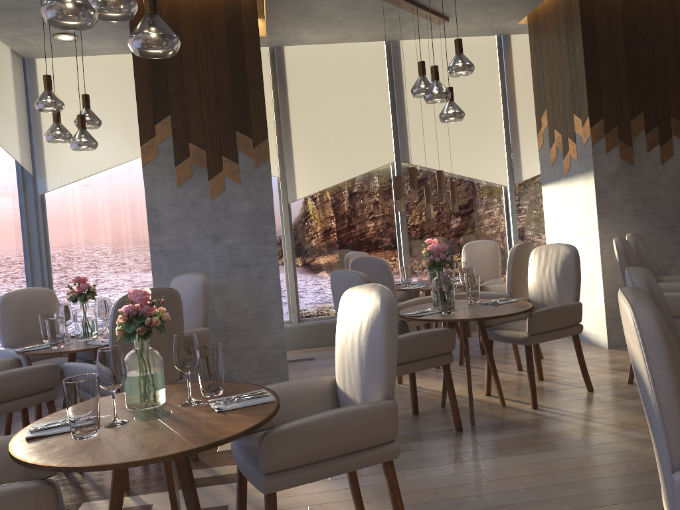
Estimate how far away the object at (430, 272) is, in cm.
522.0
